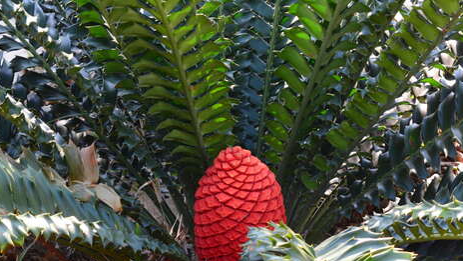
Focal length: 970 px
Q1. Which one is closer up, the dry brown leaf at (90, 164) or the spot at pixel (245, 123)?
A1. The dry brown leaf at (90, 164).

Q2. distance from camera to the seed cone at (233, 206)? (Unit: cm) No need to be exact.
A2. 273 centimeters.

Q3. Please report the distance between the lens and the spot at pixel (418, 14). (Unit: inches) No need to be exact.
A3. 100 inches.

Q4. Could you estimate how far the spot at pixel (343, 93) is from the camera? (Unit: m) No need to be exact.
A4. 2.85 meters.

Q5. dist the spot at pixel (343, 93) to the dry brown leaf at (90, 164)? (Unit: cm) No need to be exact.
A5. 77 centimeters.

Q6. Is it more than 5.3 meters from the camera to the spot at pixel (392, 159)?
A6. No.

